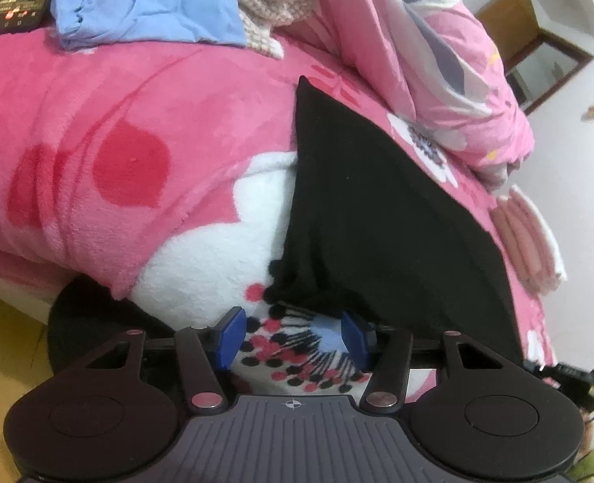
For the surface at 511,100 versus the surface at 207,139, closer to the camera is the surface at 207,139.
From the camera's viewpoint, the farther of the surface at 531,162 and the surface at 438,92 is the surface at 531,162.
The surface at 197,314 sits 5.6 inches from the camera.
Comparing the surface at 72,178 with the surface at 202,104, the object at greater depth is the surface at 202,104.
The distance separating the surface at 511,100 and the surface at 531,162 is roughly 46.2 inches.
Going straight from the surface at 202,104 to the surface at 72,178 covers 3.9 inches.
